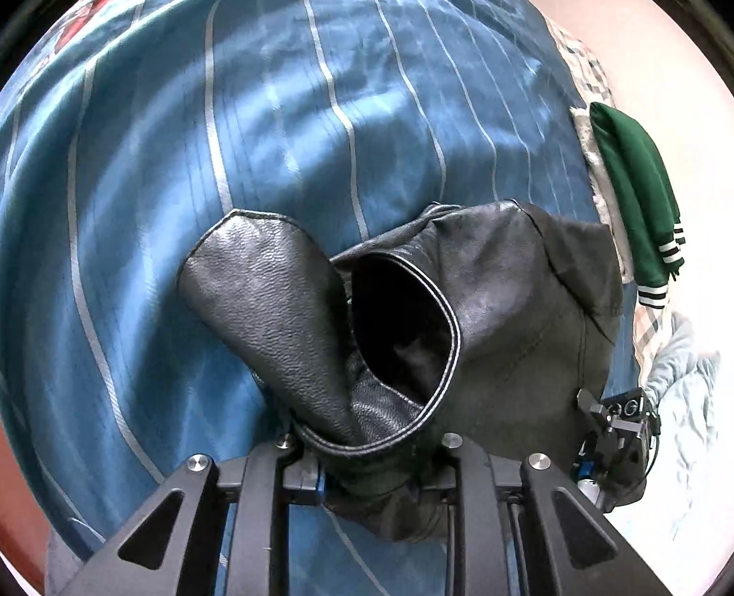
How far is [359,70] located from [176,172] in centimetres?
11.7

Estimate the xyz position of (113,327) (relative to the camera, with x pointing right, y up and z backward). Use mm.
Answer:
(-87, -9, -72)

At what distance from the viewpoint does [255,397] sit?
10.4 centimetres

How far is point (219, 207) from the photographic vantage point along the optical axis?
95 mm

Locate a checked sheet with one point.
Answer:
(583, 69)

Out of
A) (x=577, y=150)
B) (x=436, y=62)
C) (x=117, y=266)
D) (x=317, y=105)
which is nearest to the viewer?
(x=117, y=266)

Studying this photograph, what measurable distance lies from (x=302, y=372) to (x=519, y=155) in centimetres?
25.3

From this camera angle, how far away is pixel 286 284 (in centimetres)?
7.3

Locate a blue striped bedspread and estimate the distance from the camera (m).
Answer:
(220, 126), 0.095 m

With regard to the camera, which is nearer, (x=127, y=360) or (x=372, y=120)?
(x=127, y=360)

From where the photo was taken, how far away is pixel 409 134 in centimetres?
14.7

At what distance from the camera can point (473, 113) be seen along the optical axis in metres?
0.181

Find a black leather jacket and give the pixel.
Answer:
(497, 317)

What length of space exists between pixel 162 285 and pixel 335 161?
3.50 inches

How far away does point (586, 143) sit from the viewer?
1.097 feet

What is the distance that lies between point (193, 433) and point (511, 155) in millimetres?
281

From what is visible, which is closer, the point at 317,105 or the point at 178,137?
the point at 178,137

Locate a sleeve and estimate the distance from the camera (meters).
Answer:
[268, 308], 0.071 meters

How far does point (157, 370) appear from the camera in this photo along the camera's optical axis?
3.30 inches

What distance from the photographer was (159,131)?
0.081 meters

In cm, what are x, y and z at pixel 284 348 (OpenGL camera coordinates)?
(-2.0, -1.2, -7.0)
